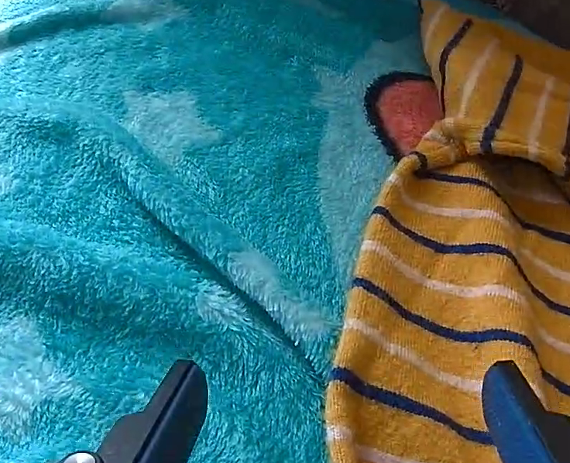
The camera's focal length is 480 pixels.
The camera's distance to the teal fleece blanket at (78, 186) comes out to 202 mm.
The surface at (39, 232) is at a depth of 176 mm.
In camera coordinates, the surface at (300, 124) has a depth of 242 mm.
Measured from the camera, the surface at (202, 145) is 225 mm away.
The distance between the lens and the surface at (350, 439) is 136 mm.
